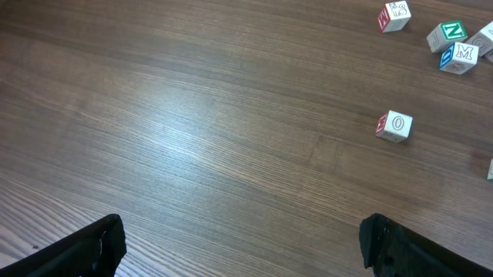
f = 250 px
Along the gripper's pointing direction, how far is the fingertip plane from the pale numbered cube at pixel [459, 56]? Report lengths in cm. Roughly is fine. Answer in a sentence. The approach-axis offset between the TCP and the pale numbered cube at pixel [459, 56] is 30 centimetres.
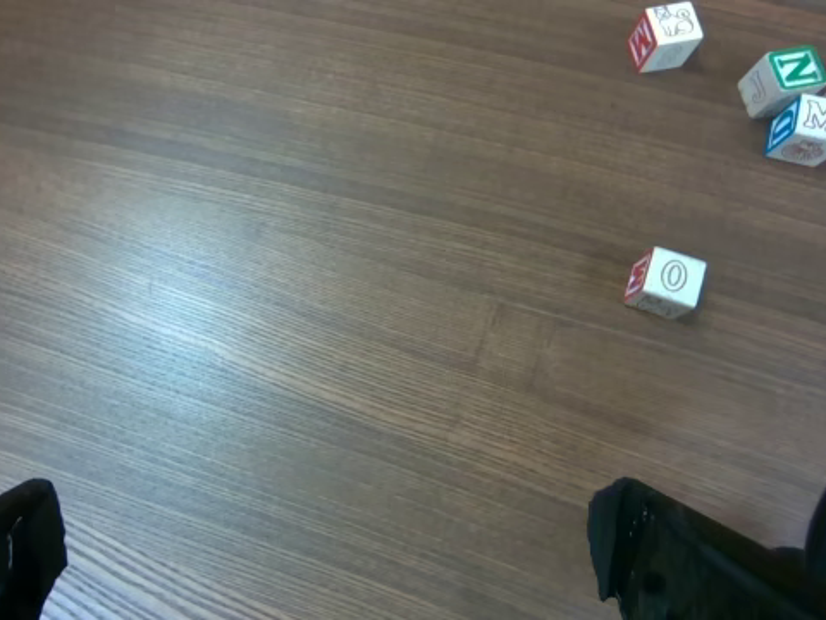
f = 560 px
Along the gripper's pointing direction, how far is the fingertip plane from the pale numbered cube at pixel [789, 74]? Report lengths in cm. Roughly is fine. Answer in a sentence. The approach-axis offset between the TCP and the pale numbered cube at pixel [789, 74] is 31 centimetres.
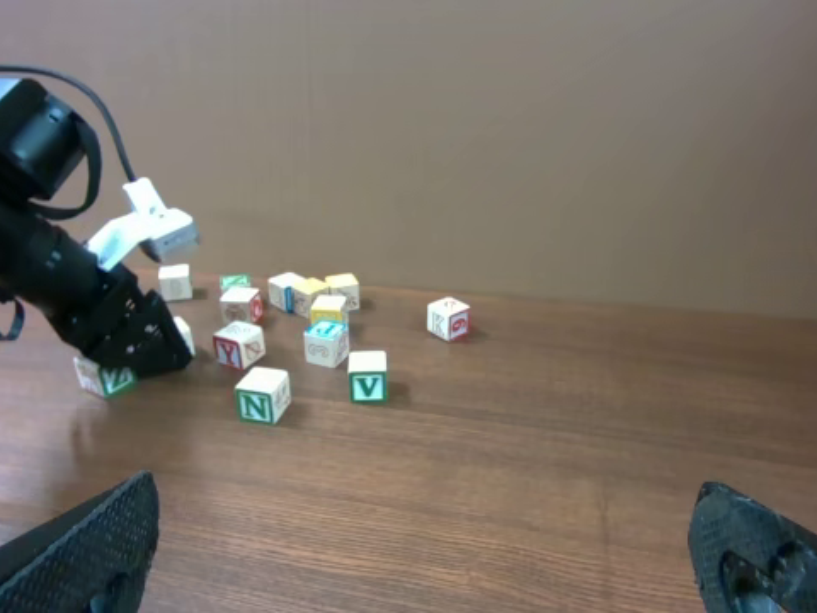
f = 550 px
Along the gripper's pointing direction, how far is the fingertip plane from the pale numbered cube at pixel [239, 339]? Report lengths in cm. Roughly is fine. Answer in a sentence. The approach-axis offset between the TCP and the pale numbered cube at pixel [239, 339] is 35 centimetres.
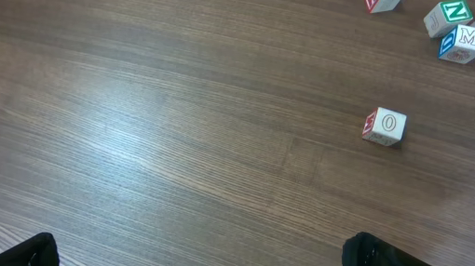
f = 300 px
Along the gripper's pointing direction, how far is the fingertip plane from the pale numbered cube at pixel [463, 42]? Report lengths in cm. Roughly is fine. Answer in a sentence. The approach-axis offset between the TCP and the pale numbered cube at pixel [463, 42] is 30 centimetres.
